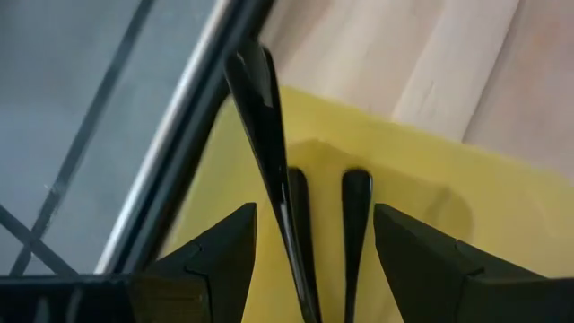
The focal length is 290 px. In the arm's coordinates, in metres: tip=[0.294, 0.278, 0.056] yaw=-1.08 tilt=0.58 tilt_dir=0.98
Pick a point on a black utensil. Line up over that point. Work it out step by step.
Black utensil: at (357, 179)
Where the gripper would land: (338, 213)
Offset right in the image ≈ 0.012 m
Offset up in the image ≈ 0.018 m
Image right, in the arm's axes = (cos(yaw), sin(yaw)) = (cos(-1.08), sin(-1.08)) = (0.471, -0.882)
Image up, in the arm's axes = (-sin(yaw), cos(yaw)) = (0.882, 0.471)
Move = offset right · image right + offset up · image up = 0.012 · (0.471, -0.882) + 0.018 · (0.882, 0.471) = (0.022, -0.002) m
New position = tip + move = (0.294, 0.278) + (0.022, -0.002) = (0.316, 0.276) m
Length of the move = √(0.022² + (-0.002)²) = 0.022 m
Lined up before moving (within 0.02 m)? 0.022 ≥ 0.02, so no
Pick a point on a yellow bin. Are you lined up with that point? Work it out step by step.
Yellow bin: at (495, 202)
Where the gripper would land: (338, 213)
Offset right in the image ≈ 0.078 m
Offset up in the image ≈ 0.005 m
Image right, in the arm's axes = (cos(yaw), sin(yaw)) = (cos(-1.08), sin(-1.08)) = (0.471, -0.882)
Image up, in the arm's axes = (-sin(yaw), cos(yaw)) = (0.882, 0.471)
Move = offset right · image right + offset up · image up = 0.078 · (0.471, -0.882) + 0.005 · (0.882, 0.471) = (0.041, -0.066) m
New position = tip + move = (0.294, 0.278) + (0.041, -0.066) = (0.335, 0.212) m
Length of the move = √(0.041² + (-0.066)²) = 0.078 m
Lined up (within 0.02 m)? 0.078 ≥ 0.02, so no
